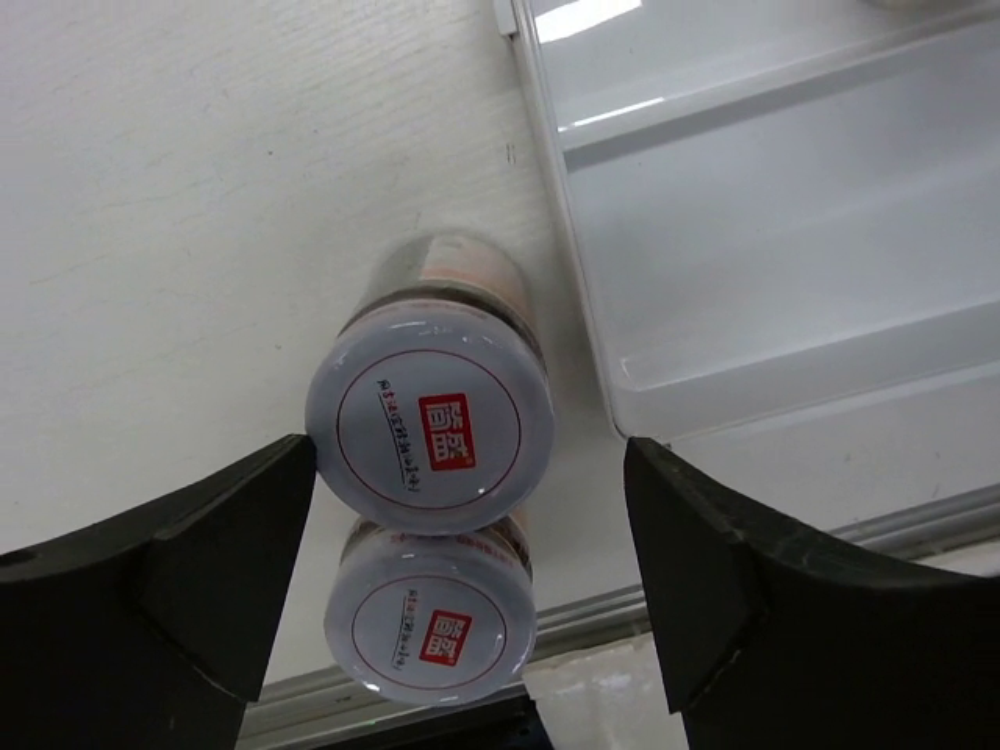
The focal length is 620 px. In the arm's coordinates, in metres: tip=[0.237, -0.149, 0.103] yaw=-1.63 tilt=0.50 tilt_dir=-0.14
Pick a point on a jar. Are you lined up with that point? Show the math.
Jar: at (432, 421)
Spot straight below the gripper: (466, 449)
Gap right in the image ≈ -0.008 m
Gap up in the image ≈ 0.008 m
Image right, in the arm's axes = (cos(yaw), sin(yaw)) = (cos(-1.63), sin(-1.63)) = (-0.059, -0.998)
Image up, in the arm's axes = (-sin(yaw), cos(yaw)) = (0.998, -0.059)
Move = gap right × image right + gap up × image up = -0.008 × (-0.059, -0.998) + 0.008 × (0.998, -0.059) = (0.008, 0.008) m
Goal = tip + move = (0.237, -0.149) + (0.008, 0.008) = (0.245, -0.141) m
Length of the move = √(0.008² + 0.008²) = 0.011 m
Lined up (within 0.02 m)? 0.011 < 0.02, so yes
